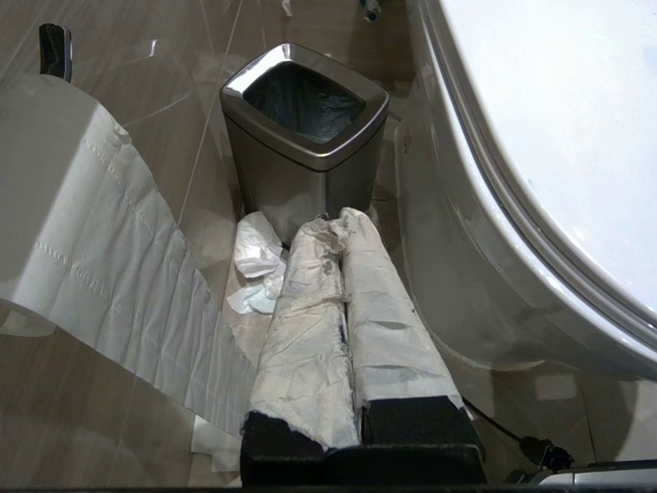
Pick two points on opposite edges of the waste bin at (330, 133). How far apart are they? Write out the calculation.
Real size ≈ 23.9 cm
Edge pixels: (234, 156), (384, 121)
Size in pixels = √((384 − 234)² + (156 − 121)²) = 154 px
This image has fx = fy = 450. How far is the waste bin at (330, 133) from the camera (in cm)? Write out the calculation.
Distance from the camera = focal length × real size ÷ size in pixels = 450 × 23.9 ÷ 154 = 69.8 cm
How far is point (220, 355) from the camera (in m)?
0.408
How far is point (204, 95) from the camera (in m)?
0.645
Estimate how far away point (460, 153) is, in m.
0.431
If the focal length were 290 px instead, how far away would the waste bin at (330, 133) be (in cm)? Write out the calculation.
Distance from the camera = focal length × real size ÷ size in pixels = 290 × 23.9 ÷ 154 = 45.0 cm
